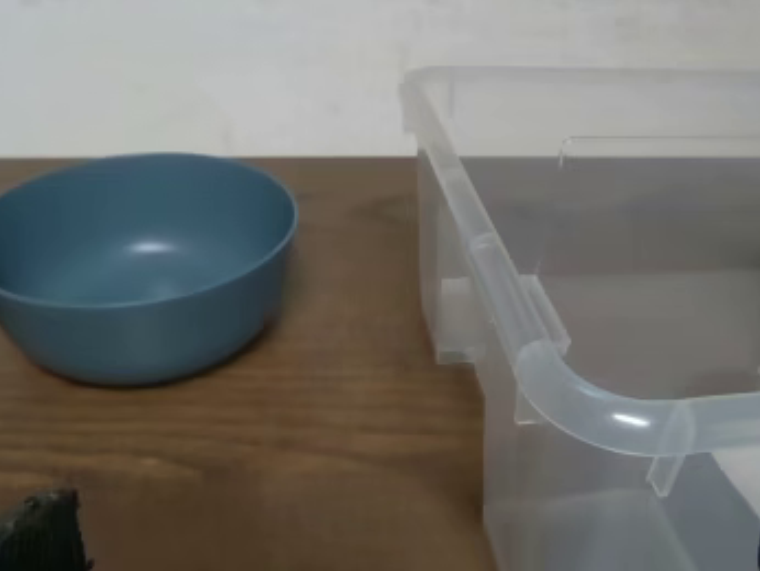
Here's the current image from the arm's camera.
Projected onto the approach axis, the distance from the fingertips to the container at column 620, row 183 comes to 35 cm.
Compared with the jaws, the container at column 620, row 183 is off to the right.
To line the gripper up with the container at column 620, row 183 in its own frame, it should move 13 cm to the right and 7 cm down.
